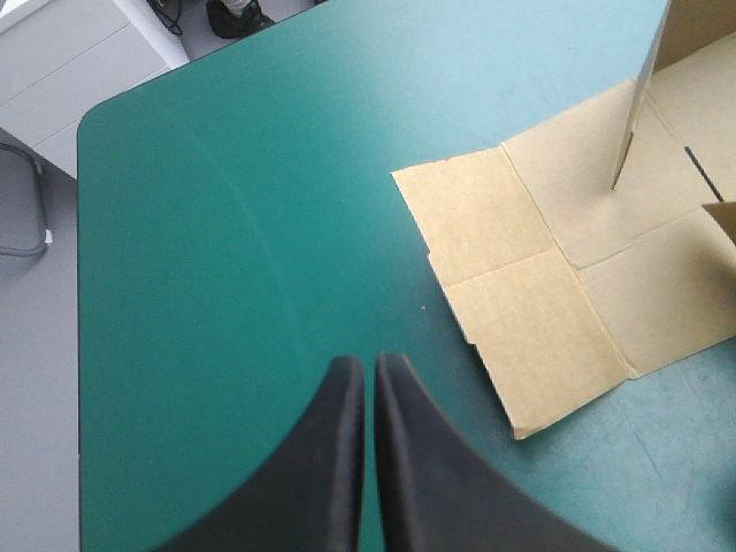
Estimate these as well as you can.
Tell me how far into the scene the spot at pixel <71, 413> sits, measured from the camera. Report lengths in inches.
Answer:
It's 57.7 inches away.
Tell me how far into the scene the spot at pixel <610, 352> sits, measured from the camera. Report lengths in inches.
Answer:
It's 14.7 inches away.
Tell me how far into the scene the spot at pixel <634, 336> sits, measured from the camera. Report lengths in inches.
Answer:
It's 14.7 inches away.
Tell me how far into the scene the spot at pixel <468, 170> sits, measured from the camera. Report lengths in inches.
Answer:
It's 17.8 inches away.
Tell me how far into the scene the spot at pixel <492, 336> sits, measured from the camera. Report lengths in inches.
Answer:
It's 15.5 inches away.
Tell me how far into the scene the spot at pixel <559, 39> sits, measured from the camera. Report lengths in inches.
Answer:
It's 19.1 inches away.
